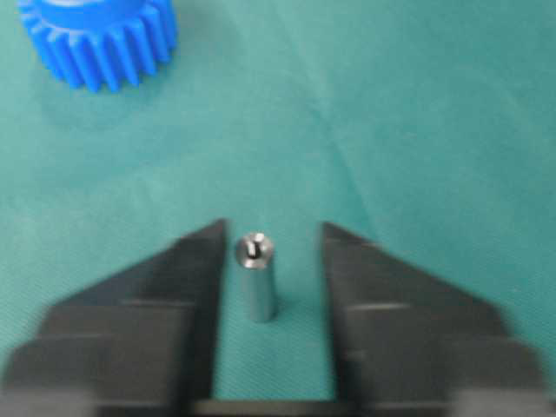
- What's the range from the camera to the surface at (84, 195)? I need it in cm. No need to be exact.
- It's roughly 23 cm from the lens.
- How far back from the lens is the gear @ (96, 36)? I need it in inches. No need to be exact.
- Close to 9 in.
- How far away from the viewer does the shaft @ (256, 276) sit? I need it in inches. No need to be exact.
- About 6 in.
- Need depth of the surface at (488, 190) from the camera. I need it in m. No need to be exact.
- About 0.23 m.
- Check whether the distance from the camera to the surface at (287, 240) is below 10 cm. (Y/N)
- N
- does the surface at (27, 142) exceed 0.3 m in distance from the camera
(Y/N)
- N
